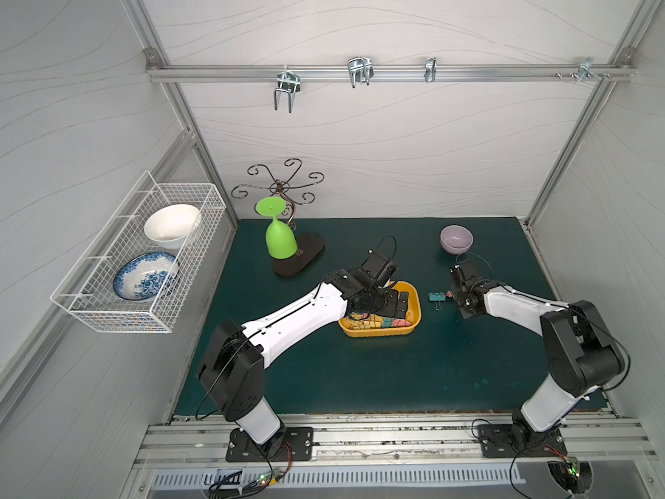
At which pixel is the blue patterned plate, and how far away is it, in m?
(142, 276), 0.659 m
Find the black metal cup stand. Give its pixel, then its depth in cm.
(309, 245), 113.9 cm
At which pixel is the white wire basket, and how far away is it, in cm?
(145, 264), 65.8 cm
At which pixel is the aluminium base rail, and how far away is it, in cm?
(310, 439), 74.9 cm
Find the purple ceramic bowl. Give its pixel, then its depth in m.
(456, 239), 1.147 m
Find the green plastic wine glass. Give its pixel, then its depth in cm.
(281, 243), 87.0 cm
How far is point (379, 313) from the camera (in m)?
0.740
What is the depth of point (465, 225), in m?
1.160
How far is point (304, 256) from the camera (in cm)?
111.0
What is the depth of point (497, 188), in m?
1.170
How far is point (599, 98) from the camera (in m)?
0.883
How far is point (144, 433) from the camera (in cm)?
75.7
